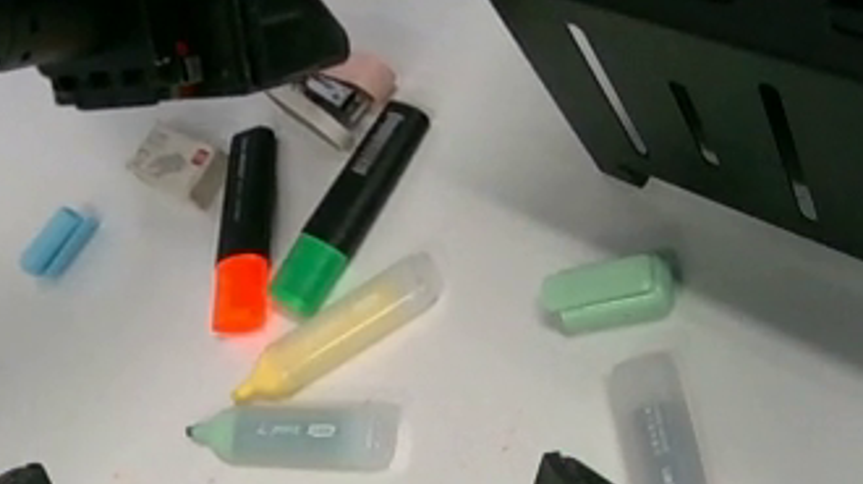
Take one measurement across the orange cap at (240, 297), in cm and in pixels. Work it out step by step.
Physical size ≈ 3.6 cm
Endpoints: (240, 255), (240, 333)
Size in pixels = 333 - 255 = 78 px
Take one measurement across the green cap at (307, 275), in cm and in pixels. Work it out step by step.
Physical size ≈ 3.4 cm
Endpoints: (286, 312), (326, 245)
Size in pixels = √((326 - 286)² + (312 - 245)²) = 78 px
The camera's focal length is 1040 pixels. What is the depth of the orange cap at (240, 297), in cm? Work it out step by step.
Depth = focal length · physical size / size in pixels = 1040 · 3.6 / 78 = 48.0 cm
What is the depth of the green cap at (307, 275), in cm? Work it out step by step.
Depth = focal length · physical size / size in pixels = 1040 · 3.4 / 78 = 45.3 cm
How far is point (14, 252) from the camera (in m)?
0.58
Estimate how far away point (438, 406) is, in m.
0.41
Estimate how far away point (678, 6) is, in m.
0.26
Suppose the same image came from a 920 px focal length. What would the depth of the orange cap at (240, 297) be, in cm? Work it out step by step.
Depth = focal length · physical size / size in pixels = 920 · 3.6 / 78 = 42.5 cm
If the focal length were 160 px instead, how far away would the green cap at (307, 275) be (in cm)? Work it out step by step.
Depth = focal length · physical size / size in pixels = 160 · 3.4 / 78 = 7.0 cm
